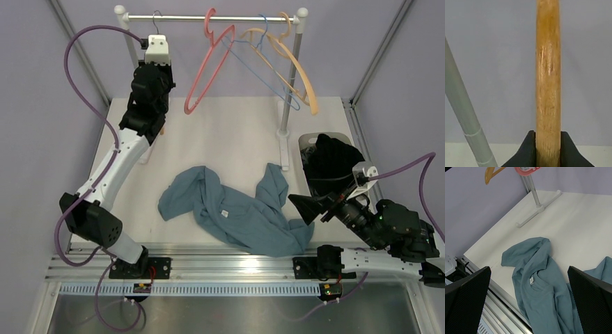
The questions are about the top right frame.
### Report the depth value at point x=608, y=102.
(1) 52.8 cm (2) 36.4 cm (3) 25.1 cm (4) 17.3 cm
1

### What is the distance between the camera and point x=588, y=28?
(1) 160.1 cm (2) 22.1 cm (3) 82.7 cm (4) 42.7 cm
4

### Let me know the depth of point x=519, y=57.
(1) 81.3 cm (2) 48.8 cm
2

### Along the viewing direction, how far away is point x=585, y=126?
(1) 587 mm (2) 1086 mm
1

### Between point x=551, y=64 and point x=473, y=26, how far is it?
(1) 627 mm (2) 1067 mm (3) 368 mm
3

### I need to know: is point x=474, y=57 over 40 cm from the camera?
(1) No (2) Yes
2

